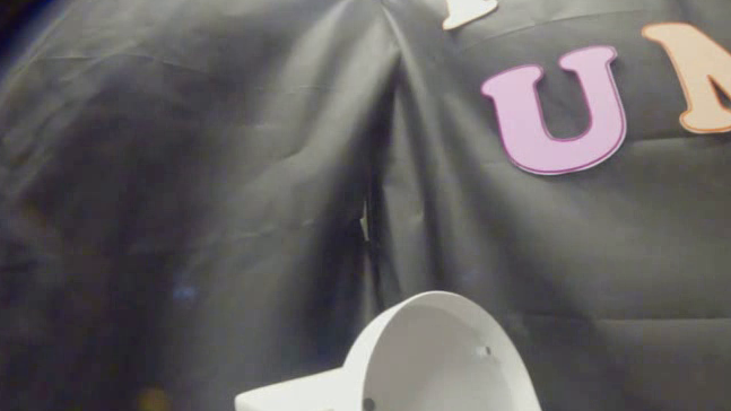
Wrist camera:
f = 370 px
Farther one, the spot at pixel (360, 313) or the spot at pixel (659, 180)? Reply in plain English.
I'd go with the spot at pixel (360, 313).
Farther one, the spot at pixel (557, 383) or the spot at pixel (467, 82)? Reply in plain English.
I'd go with the spot at pixel (467, 82).
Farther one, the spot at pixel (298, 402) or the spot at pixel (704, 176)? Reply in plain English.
I'd go with the spot at pixel (704, 176).
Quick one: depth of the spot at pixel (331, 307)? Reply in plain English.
I'd estimate 693 mm.
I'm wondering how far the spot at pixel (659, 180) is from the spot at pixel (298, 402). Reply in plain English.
approx 704 mm
